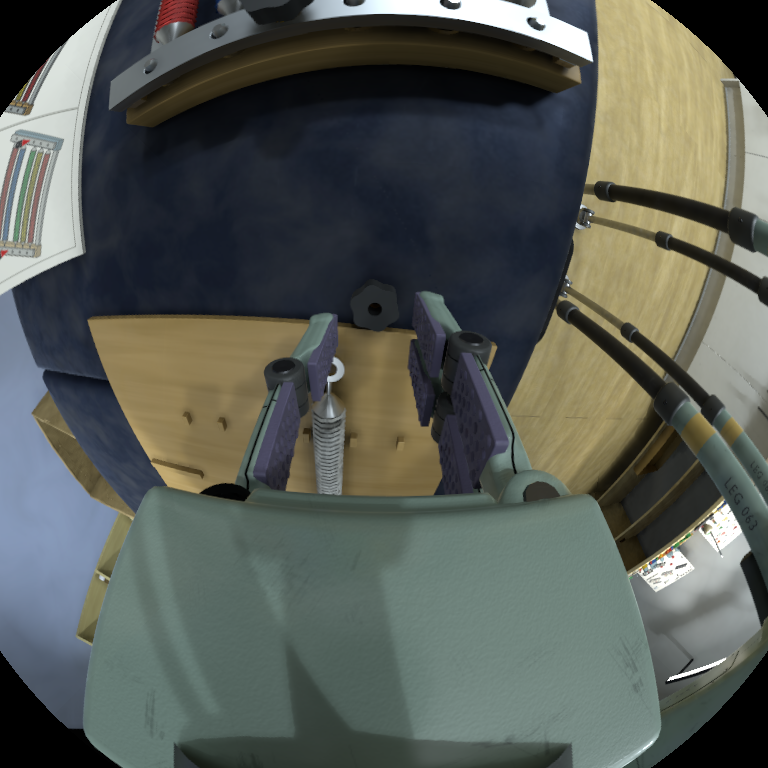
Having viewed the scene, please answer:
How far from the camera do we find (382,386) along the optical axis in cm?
21.6

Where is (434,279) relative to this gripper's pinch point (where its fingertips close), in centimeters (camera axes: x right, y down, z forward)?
(3.8, -5.2, 4.6)

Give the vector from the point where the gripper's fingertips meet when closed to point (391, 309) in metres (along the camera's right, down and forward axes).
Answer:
(0.009, -0.028, 0.037)

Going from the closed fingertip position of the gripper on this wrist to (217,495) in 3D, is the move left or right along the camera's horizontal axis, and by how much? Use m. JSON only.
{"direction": "left", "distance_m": 0.031}

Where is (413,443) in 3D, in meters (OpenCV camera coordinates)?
(0.027, 0.055, 0.256)

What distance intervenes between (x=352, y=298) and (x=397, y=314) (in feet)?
0.095

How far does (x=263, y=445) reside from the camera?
67 millimetres

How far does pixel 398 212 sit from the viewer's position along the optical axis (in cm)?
14.9

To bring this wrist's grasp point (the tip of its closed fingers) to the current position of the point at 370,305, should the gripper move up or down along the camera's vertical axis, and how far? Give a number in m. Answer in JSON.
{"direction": "up", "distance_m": 0.034}

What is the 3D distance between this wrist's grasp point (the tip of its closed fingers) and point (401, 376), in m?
0.084

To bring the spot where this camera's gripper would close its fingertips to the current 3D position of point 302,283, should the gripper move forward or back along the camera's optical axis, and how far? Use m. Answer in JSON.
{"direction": "forward", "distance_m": 0.045}

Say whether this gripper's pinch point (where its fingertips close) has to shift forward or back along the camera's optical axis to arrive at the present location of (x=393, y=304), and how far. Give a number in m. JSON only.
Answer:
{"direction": "forward", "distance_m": 0.035}

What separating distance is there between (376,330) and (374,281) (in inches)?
1.21

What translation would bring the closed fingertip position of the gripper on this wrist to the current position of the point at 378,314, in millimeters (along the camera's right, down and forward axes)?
(1, -25, 39)

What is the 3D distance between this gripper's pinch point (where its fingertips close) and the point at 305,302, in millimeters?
82

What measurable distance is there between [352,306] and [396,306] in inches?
1.04

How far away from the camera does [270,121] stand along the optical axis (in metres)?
0.107

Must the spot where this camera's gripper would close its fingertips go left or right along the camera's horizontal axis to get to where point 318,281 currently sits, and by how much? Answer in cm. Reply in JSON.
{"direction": "left", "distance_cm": 3.9}

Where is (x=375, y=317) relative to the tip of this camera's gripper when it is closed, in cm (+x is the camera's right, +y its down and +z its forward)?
(-0.1, -2.4, 4.0)

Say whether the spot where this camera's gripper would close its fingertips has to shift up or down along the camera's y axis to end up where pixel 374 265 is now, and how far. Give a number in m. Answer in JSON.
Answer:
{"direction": "up", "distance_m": 0.059}
